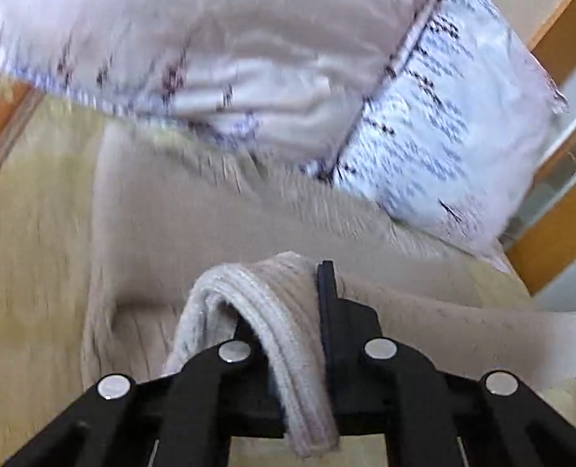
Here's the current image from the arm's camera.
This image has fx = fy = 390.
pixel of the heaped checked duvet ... can't see any heaped checked duvet
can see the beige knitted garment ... yes
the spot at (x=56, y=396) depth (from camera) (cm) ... 16
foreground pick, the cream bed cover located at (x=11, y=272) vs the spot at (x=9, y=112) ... cream bed cover located at (x=11, y=272)
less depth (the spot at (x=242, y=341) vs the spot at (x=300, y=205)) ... spot at (x=242, y=341)
